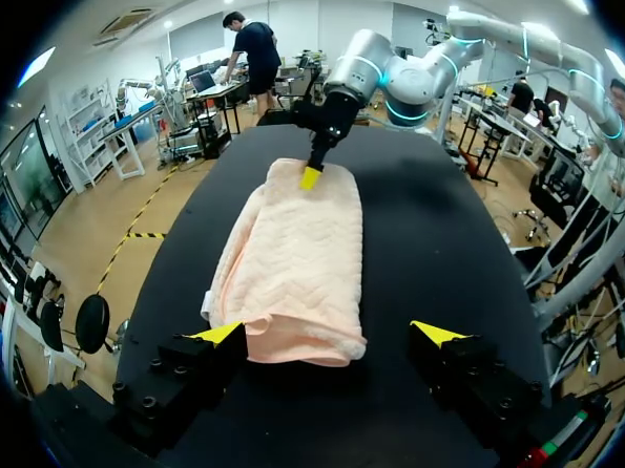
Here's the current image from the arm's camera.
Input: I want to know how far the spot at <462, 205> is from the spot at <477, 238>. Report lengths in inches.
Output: roughly 3.9 inches
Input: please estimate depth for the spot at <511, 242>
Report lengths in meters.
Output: roughly 1.245 meters
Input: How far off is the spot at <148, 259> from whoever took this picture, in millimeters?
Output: roughly 1177 millimeters
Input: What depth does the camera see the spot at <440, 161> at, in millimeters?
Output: roughly 533 millimeters
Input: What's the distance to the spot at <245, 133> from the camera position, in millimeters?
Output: roughly 656 millimeters
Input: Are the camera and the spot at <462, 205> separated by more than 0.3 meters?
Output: yes
